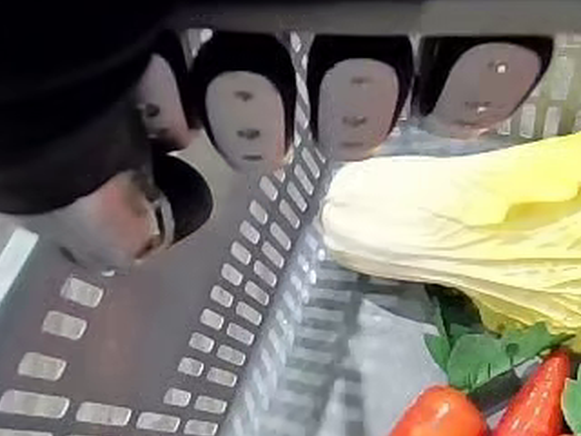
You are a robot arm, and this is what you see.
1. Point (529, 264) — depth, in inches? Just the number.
10.4
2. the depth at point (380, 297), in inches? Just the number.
13.1
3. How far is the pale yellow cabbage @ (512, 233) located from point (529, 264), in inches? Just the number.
0.6
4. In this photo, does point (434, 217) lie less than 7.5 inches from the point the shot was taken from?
nope
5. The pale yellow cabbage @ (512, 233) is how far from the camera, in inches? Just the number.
10.4
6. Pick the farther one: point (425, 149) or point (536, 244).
point (425, 149)
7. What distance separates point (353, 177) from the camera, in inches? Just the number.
11.9
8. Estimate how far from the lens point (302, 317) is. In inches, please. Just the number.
13.5
